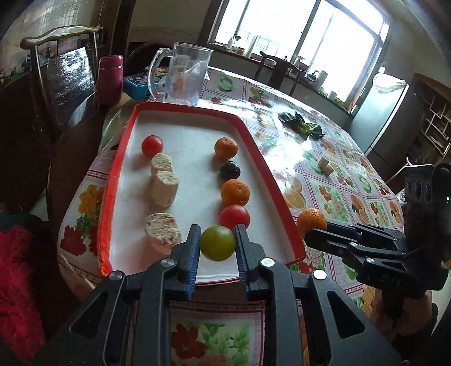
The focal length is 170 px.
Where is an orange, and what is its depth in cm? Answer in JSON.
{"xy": [234, 191], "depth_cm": 20.0}
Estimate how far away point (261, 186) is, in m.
0.255
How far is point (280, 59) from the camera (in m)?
1.187
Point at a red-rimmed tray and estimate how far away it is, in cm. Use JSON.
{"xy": [188, 131], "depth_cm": 29.9}
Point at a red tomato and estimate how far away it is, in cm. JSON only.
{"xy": [152, 144], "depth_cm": 22.0}
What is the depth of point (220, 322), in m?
0.124
